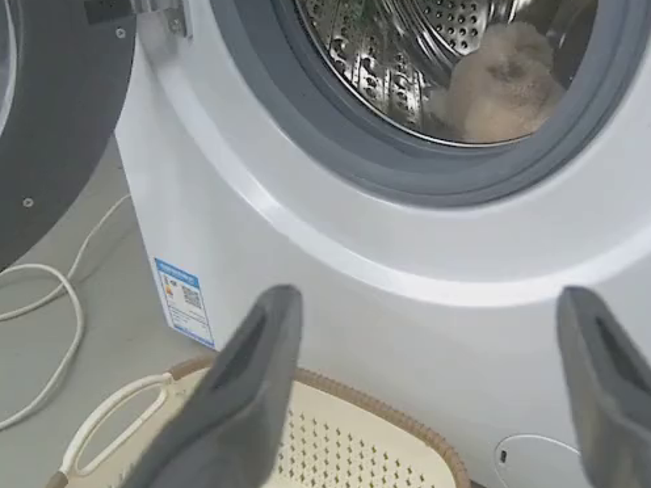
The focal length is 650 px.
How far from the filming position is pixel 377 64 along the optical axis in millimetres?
790

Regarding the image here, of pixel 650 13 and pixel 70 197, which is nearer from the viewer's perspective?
pixel 650 13

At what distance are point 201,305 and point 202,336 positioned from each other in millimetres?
58

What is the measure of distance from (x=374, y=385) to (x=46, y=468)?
0.36 meters

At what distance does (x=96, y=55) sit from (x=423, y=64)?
0.43 m

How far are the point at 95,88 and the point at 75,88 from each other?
1.6cm

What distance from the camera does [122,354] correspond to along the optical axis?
837mm

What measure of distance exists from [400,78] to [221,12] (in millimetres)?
320

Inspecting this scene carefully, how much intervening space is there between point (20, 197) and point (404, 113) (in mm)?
415

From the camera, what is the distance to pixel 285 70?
549 millimetres

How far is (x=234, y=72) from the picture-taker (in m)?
0.56

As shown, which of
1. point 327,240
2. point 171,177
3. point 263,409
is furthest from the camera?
point 171,177

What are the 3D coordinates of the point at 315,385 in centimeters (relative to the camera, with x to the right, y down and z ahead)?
(-0.9, 12.7, 57.5)

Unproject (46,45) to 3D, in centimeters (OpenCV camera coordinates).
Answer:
(-19.8, -14.2, 49.1)

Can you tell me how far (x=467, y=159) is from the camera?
0.50 meters

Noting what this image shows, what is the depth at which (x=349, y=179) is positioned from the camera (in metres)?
0.54

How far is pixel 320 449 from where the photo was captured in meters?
0.61

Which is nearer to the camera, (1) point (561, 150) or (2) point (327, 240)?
(1) point (561, 150)

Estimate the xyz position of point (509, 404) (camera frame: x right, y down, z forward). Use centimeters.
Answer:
(15.5, 13.6, 52.1)

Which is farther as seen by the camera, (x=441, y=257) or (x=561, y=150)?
(x=441, y=257)

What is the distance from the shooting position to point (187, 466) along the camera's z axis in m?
0.08

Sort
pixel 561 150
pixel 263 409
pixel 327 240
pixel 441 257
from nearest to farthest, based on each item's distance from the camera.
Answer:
pixel 263 409 → pixel 561 150 → pixel 441 257 → pixel 327 240

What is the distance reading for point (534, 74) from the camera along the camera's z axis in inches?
21.28
